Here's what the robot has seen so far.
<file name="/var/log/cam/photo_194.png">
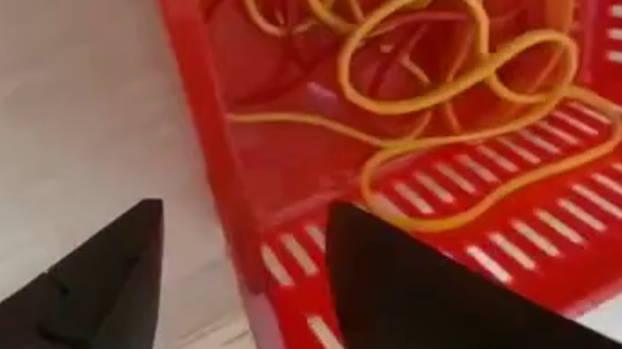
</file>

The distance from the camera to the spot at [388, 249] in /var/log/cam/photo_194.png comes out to 8.8 cm.
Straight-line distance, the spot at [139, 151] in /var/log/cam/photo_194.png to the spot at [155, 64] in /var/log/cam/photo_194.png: 2.2 cm.
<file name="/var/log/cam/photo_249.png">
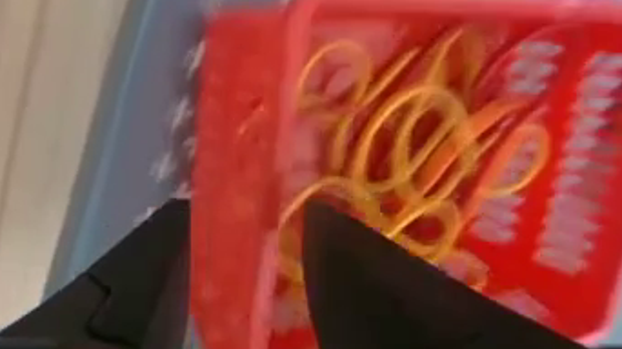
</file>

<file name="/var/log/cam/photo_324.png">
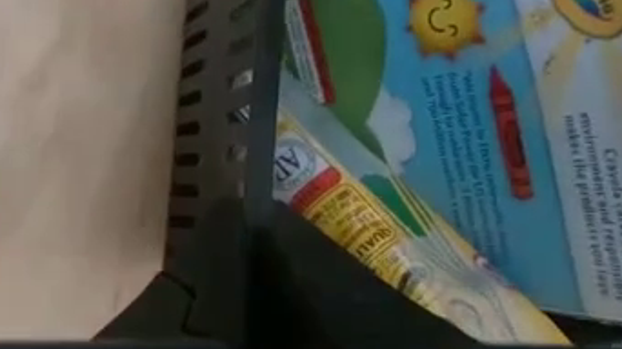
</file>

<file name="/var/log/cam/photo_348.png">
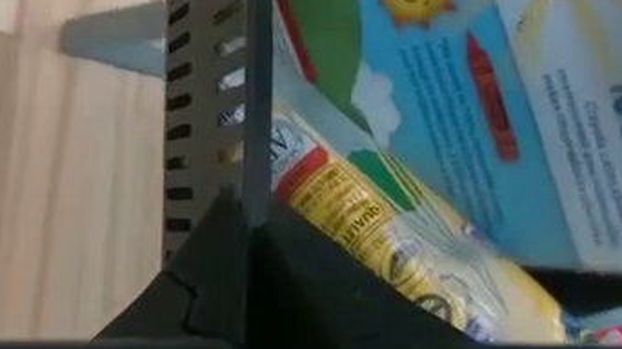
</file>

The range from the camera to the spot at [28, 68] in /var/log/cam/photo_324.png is 11.8 cm.
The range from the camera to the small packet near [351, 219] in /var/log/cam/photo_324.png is 11.8 cm.
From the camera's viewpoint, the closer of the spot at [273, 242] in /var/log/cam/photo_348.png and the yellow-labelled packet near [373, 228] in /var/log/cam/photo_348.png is the spot at [273, 242] in /var/log/cam/photo_348.png.
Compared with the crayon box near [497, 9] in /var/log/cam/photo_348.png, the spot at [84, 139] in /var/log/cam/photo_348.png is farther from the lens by 17.5 cm.
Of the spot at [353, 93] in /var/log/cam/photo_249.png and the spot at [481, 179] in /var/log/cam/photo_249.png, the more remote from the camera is the spot at [481, 179] in /var/log/cam/photo_249.png.
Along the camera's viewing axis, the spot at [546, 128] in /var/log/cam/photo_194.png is 16.8 cm out.
